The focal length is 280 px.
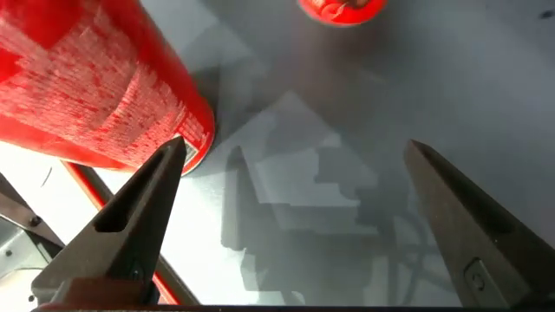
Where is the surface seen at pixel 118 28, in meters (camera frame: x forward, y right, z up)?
(0.083, -0.047, 0.038)

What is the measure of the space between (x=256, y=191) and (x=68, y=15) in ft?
0.467

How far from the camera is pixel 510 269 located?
0.066 meters

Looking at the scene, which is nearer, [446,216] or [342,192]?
[446,216]

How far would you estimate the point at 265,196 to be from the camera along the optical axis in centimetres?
19.1

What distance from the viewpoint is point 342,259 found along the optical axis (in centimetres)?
18.0

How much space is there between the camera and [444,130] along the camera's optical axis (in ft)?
0.606

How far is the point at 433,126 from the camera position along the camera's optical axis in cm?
18.5

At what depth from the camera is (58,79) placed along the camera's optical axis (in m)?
0.073

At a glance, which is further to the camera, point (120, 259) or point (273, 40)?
point (273, 40)

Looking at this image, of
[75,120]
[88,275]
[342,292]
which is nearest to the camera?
[88,275]

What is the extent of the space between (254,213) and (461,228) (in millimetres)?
128

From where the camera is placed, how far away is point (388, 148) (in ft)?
0.599

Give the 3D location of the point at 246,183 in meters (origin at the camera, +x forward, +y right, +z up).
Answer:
(0.193, -0.020, -0.019)

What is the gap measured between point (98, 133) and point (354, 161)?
14.3cm

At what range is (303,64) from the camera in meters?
0.196

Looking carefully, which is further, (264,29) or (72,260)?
(264,29)

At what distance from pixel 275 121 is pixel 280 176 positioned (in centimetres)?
3.8

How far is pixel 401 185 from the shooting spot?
179 millimetres

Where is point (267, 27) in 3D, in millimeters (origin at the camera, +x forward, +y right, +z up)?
(200, -6, 91)

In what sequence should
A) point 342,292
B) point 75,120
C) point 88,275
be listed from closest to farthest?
point 88,275 < point 75,120 < point 342,292

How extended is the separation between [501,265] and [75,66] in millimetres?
120

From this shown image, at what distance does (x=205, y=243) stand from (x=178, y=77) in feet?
0.372
